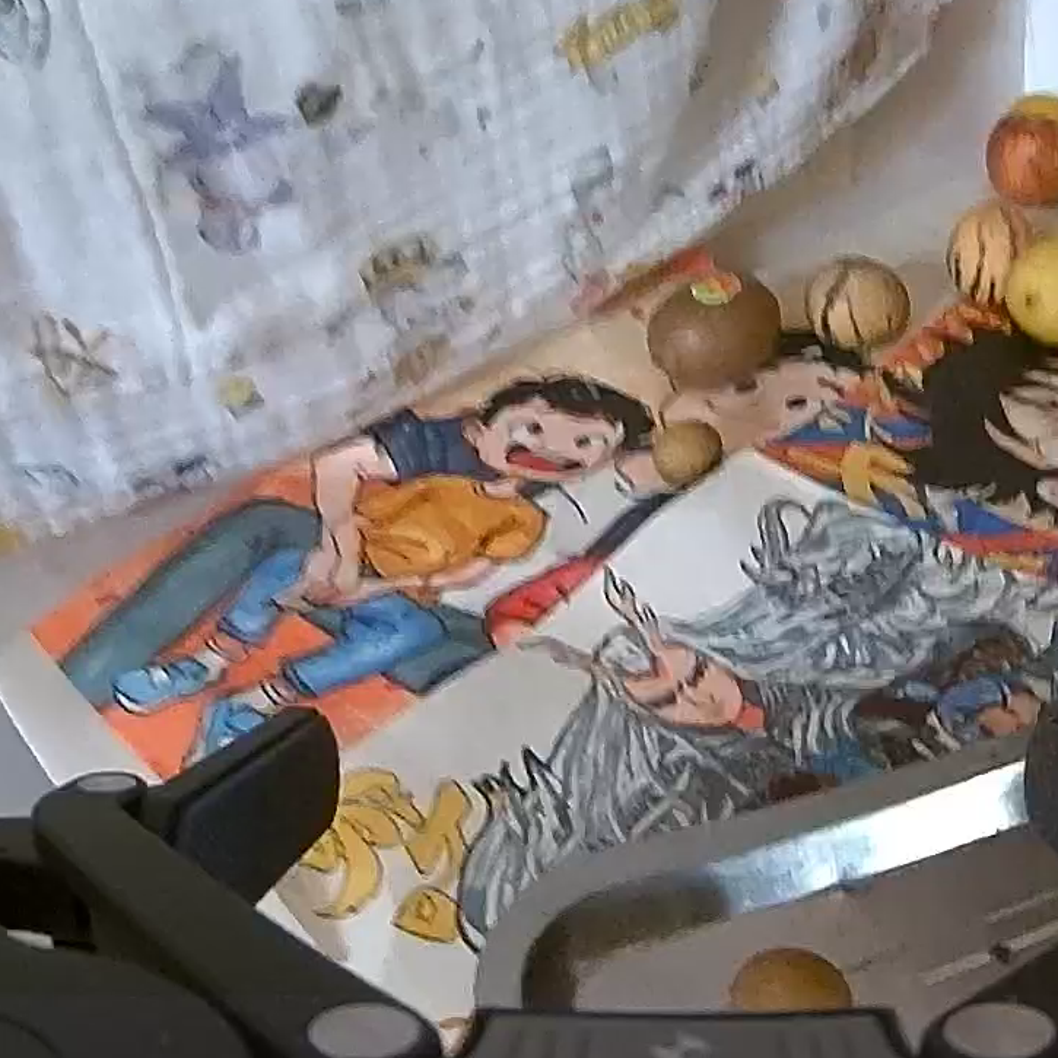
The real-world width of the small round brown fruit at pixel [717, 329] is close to 6.1 cm.
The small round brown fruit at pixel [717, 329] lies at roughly 47.5 cm from the camera.
